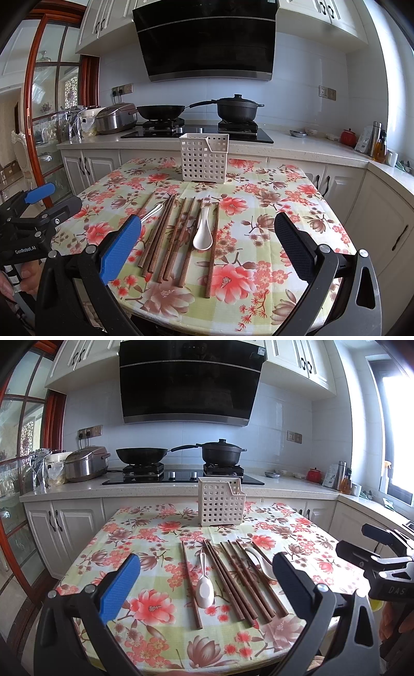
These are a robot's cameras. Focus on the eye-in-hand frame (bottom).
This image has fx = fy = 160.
Q1. Which of the white ceramic spoon at pixel (204, 588) and the spot at pixel (113, 396) is at the greater distance from the camera?
A1. spot at pixel (113, 396)

Q2. How far away from the viewer does the spot at pixel (297, 549) sit in m? Number only.
A2. 0.395

Q3. Could you estimate how far the floral-clothed table at pixel (124, 526) is from the camera in m? Number only.
A3. 0.490

